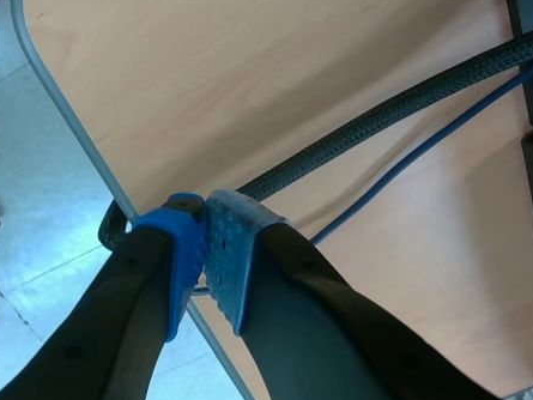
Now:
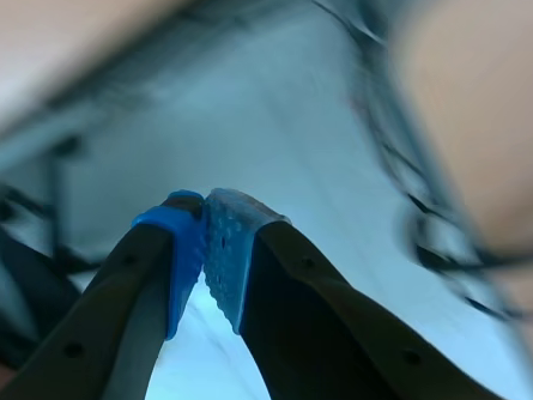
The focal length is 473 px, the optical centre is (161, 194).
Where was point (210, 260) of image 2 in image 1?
on the gripper
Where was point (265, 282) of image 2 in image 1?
on the gripper
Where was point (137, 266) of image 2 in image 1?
on the gripper
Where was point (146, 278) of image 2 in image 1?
on the gripper
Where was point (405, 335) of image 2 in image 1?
on the gripper
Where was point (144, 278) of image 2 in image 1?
on the gripper
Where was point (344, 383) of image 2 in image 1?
on the gripper
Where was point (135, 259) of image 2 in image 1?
on the gripper
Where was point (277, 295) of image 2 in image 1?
on the gripper
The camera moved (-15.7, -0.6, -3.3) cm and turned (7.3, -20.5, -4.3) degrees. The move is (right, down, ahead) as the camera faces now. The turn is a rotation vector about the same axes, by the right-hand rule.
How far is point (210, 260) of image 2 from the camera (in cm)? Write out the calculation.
Match in image 1: it moves with the camera, so can't triangulate
Depth by eye ≈ 13.0 cm
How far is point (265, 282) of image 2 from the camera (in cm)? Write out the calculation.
Match in image 1: it moves with the camera, so can't triangulate
Depth by eye ≈ 9.5 cm
